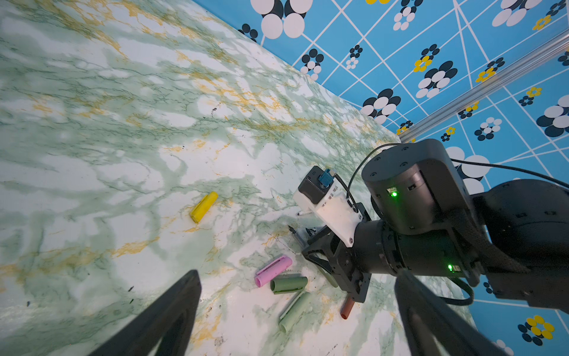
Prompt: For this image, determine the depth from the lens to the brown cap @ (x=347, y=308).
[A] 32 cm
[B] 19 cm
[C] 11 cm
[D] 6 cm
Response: [A] 32 cm

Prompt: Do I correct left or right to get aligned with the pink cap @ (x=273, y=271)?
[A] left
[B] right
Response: [A] left

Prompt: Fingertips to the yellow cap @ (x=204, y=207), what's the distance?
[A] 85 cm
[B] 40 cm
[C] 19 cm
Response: [C] 19 cm

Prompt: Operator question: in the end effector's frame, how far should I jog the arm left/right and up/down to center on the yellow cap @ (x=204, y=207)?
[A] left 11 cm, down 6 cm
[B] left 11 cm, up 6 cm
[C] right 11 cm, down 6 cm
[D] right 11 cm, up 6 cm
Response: [A] left 11 cm, down 6 cm

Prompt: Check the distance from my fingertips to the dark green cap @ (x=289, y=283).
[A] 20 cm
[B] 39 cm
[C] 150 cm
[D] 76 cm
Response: [A] 20 cm

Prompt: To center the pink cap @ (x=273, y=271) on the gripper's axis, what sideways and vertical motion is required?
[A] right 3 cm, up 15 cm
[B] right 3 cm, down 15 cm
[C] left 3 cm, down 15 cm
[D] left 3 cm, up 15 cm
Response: [C] left 3 cm, down 15 cm

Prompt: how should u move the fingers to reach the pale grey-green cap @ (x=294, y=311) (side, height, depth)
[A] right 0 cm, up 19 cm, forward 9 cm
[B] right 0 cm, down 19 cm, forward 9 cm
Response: [B] right 0 cm, down 19 cm, forward 9 cm

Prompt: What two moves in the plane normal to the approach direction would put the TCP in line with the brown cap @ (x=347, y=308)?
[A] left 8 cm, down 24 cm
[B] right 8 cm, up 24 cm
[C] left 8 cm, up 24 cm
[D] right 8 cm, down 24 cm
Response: [D] right 8 cm, down 24 cm

